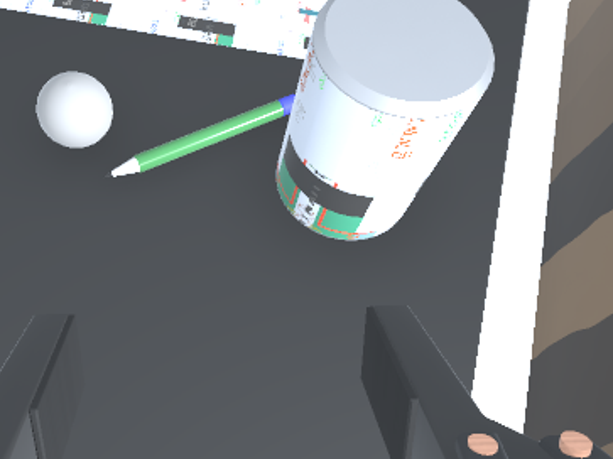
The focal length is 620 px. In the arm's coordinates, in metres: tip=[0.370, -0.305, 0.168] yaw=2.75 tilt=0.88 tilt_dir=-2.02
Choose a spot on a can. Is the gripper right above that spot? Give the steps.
Can: at (379, 103)
Where the gripper would land, going straight down: (201, 440)
Error right in the picture ≈ 0.064 m
Error up in the picture ≈ 0.105 m
Picture right, in the arm's axes = (cos(yaw), sin(yaw)) = (cos(2.75), sin(2.75)) = (-0.924, 0.382)
Picture up, in the arm's axes = (-sin(yaw), cos(yaw)) = (-0.382, -0.924)
Move = error right * picture right + error up * picture up = 0.064 * (-0.924, 0.382) + 0.105 * (-0.382, -0.924) = (-0.099, -0.073) m
Target = tip + move = (0.370, -0.305) + (-0.099, -0.073) = (0.271, -0.378) m
Distance to move = sqrt((-0.099)^2 + (-0.073)^2) = 0.123 m
Lined up (within 0.02 m)? 0.123 >= 0.02, so no
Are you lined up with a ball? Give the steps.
Ball: at (75, 110)
Where the gripper would land, going straight down: (201, 440)
Error right in the picture ≈ -0.065 m
Error up in the picture ≈ 0.156 m
Picture right, in the arm's axes = (cos(yaw), sin(yaw)) = (cos(2.75), sin(2.75)) = (-0.924, 0.382)
Picture up, in the arm's axes = (-sin(yaw), cos(yaw)) = (-0.382, -0.924)
Move = error right * picture right + error up * picture up = -0.065 * (-0.924, 0.382) + 0.156 * (-0.382, -0.924) = (0.000, -0.169) m
Target = tip + move = (0.370, -0.305) + (0.000, -0.169) = (0.370, -0.474) m
Distance to move = sqrt(0.000^2 + (-0.169)^2) = 0.169 m
Lined up (within 0.02 m)? 0.169 >= 0.02, so no
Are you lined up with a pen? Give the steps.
Pen: at (205, 137)
Where the gripper would land, going straight down: (201, 440)
Error right in the picture ≈ 0.003 m
Error up in the picture ≈ 0.161 m
Picture right, in the arm's axes = (cos(yaw), sin(yaw)) = (cos(2.75), sin(2.75)) = (-0.924, 0.382)
Picture up, in the arm's axes = (-sin(yaw), cos(yaw)) = (-0.382, -0.924)
Move = error right * picture right + error up * picture up = 0.003 * (-0.924, 0.382) + 0.161 * (-0.382, -0.924) = (-0.064, -0.148) m
Target = tip + move = (0.370, -0.305) + (-0.064, -0.148) = (0.306, -0.453) m
Distance to move = sqrt((-0.064)^2 + (-0.148)^2) = 0.161 m
Lined up (within 0.02 m)? 0.161 >= 0.02, so no
